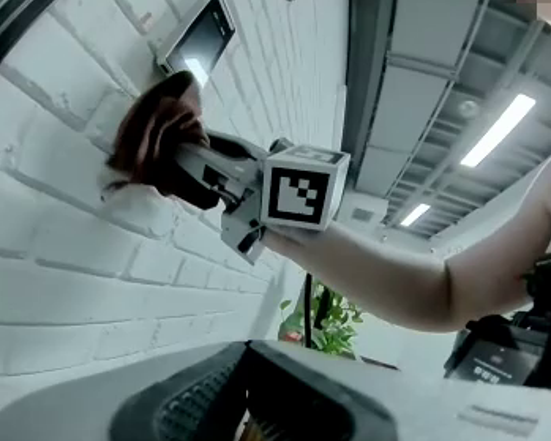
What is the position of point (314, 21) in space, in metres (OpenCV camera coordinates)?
(0.171, -0.779, 0.789)

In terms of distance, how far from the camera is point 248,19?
0.38 m

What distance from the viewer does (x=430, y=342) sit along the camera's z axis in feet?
12.26

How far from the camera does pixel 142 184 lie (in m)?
0.25

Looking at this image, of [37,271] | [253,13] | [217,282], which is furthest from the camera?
[217,282]

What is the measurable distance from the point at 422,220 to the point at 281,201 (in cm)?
617.3

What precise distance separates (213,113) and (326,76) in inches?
45.39

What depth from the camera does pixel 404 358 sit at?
383.1 centimetres

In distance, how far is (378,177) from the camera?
12.501ft

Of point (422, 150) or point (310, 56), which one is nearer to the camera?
point (310, 56)

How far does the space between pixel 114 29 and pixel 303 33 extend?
2.407 feet

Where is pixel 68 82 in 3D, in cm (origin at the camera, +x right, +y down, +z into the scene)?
(-17.5, -12.3, 14.7)

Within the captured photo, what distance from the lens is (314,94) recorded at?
3.586 feet

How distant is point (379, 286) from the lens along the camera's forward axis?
0.860 feet

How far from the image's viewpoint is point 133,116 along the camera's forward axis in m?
0.21

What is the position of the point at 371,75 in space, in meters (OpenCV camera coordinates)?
(1.046, -1.544, 2.283)

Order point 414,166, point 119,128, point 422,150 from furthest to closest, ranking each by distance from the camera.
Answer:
point 414,166 → point 422,150 → point 119,128

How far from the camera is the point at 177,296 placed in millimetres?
410

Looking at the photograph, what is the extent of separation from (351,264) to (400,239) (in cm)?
661.1

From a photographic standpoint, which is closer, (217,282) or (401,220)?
(217,282)

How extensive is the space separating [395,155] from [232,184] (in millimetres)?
3442

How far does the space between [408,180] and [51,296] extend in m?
4.76

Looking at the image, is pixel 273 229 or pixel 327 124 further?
pixel 327 124
